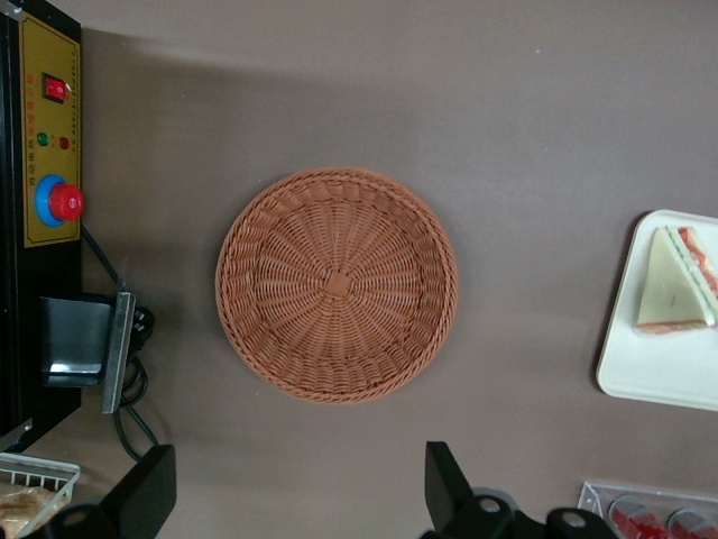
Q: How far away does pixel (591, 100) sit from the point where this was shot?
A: About 55cm.
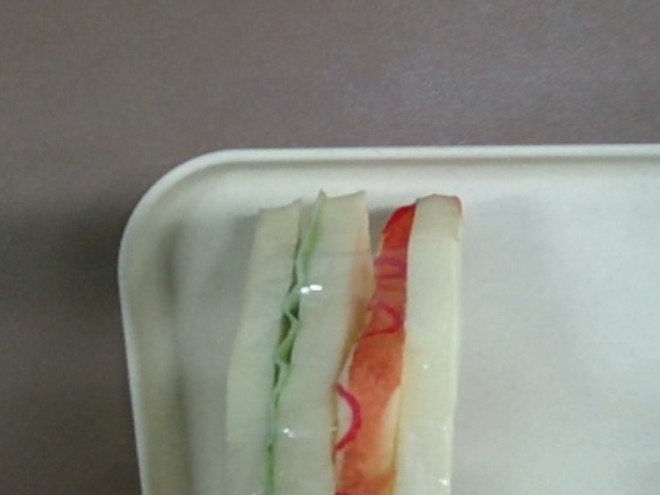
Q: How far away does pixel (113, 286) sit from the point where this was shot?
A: About 21cm.
